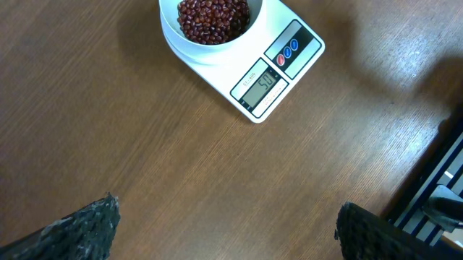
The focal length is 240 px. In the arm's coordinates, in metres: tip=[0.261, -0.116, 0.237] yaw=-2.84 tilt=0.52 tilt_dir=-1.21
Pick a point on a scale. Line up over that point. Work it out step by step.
Scale: at (255, 67)
Where the gripper would land: (237, 164)
Gap right in the image ≈ 0.024 m
Gap up in the image ≈ 0.136 m
Image right, in the arm's axes = (cos(yaw), sin(yaw)) = (cos(-2.84), sin(-2.84)) = (-0.955, -0.297)
Image up, in the arm's axes = (-sin(yaw), cos(yaw)) = (0.297, -0.955)
Move = gap right × image right + gap up × image up = 0.024 × (-0.955, -0.297) + 0.136 × (0.297, -0.955) = (0.017, -0.137) m
New position = tip + move = (0.261, -0.116) + (0.017, -0.137) = (0.278, -0.253) m
Length of the move = √(0.017² + (-0.137)²) = 0.138 m
Already lined up (within 0.02 m)? 0.138 ≥ 0.02, so no
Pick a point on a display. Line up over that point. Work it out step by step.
Display: at (261, 87)
Where the gripper would land: (237, 164)
Gap right in the image ≈ 0.033 m
Gap up in the image ≈ 0.108 m
Image right, in the arm's axes = (cos(yaw), sin(yaw)) = (cos(-2.84), sin(-2.84)) = (-0.955, -0.297)
Image up, in the arm's axes = (-sin(yaw), cos(yaw)) = (0.297, -0.955)
Move = gap right × image right + gap up × image up = 0.033 × (-0.955, -0.297) + 0.108 × (0.297, -0.955) = (0.001, -0.113) m
New position = tip + move = (0.261, -0.116) + (0.001, -0.113) = (0.262, -0.229) m
Length of the move = √(0.001² + (-0.113)²) = 0.113 m
Already lined up (within 0.02 m)? 0.113 ≥ 0.02, so no
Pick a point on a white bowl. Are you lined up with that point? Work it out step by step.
White bowl: at (206, 54)
Where the gripper would land: (237, 164)
Gap right in the image ≈ -0.041 m
Gap up in the image ≈ 0.147 m
Image right, in the arm's axes = (cos(yaw), sin(yaw)) = (cos(-2.84), sin(-2.84)) = (-0.955, -0.297)
Image up, in the arm's axes = (-sin(yaw), cos(yaw)) = (0.297, -0.955)
Move = gap right × image right + gap up × image up = -0.041 × (-0.955, -0.297) + 0.147 × (0.297, -0.955) = (0.083, -0.128) m
New position = tip + move = (0.261, -0.116) + (0.083, -0.128) = (0.344, -0.244) m
Length of the move = √(0.083² + (-0.128)²) = 0.153 m
Lined up (within 0.02 m)? 0.153 ≥ 0.02, so no
